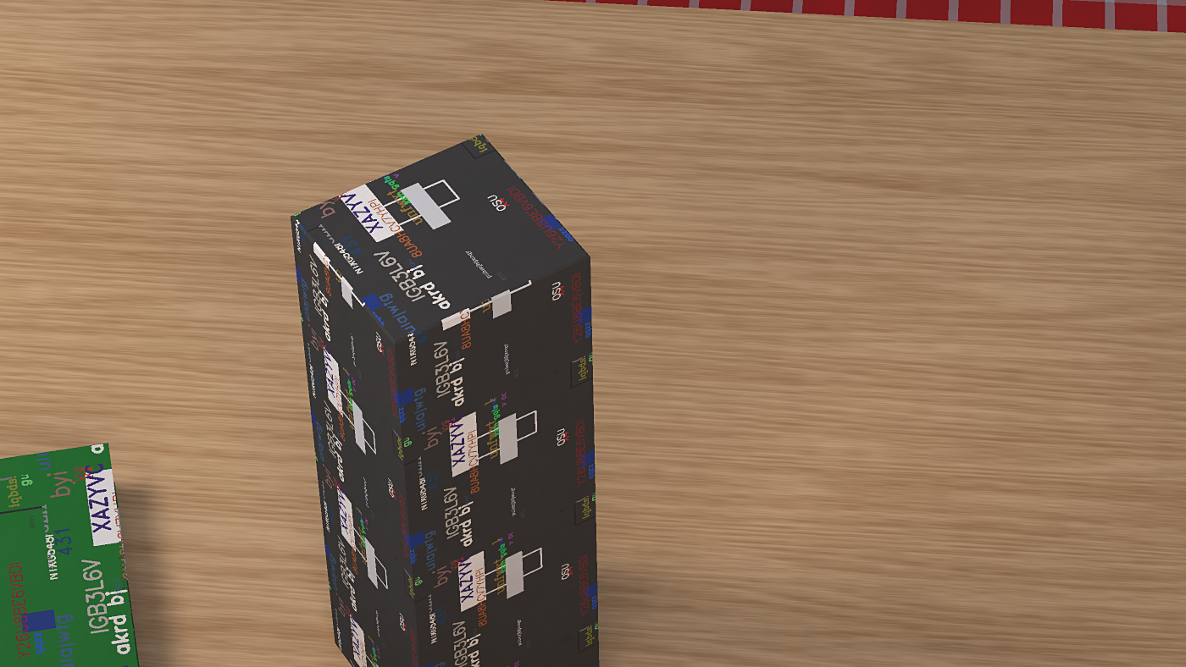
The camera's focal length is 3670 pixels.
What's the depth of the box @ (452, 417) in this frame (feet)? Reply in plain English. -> From the lens, the box @ (452, 417) is about 3.9 ft away.
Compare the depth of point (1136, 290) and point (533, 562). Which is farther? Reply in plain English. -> When point (1136, 290) and point (533, 562) are compared by camera distance, the farther is point (1136, 290).
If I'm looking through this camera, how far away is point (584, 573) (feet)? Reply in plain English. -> From the look of it, point (584, 573) is 4.3 ft from the camera.
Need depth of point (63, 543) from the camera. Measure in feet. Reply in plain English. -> Point (63, 543) sits 4.5 ft from the camera.
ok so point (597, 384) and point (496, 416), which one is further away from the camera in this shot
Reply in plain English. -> Of point (597, 384) and point (496, 416), the one sitting further away is point (597, 384).
